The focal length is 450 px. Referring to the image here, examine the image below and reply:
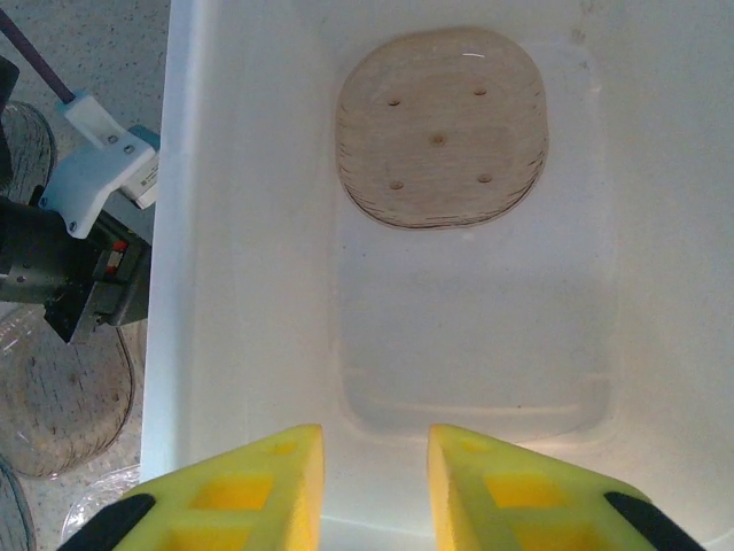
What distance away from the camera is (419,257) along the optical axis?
1.058ft

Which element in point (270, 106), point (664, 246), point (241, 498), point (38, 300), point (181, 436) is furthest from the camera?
point (664, 246)

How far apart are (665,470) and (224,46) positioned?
1.117ft

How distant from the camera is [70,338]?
0.859 ft

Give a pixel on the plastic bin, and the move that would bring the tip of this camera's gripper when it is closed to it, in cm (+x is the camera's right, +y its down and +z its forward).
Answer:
[247,288], offset (-5.8, -3.1, 11.5)

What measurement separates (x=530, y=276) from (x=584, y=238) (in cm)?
4.4

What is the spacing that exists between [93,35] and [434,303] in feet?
1.32

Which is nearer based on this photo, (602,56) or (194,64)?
(194,64)

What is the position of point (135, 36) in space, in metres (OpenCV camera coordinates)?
(-0.213, -0.223, 0.406)

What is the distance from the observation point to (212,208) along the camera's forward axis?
0.18 metres

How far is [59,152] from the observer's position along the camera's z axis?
1.336 ft

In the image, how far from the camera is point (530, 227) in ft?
1.02

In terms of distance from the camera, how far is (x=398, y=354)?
319mm

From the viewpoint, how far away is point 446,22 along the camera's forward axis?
31.0cm

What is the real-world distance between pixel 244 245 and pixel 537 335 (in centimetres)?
20.2

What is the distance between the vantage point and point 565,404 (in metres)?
0.29

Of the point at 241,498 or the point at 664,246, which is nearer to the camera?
the point at 241,498

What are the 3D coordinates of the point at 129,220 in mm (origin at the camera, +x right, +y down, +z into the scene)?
(-205, -51, 382)
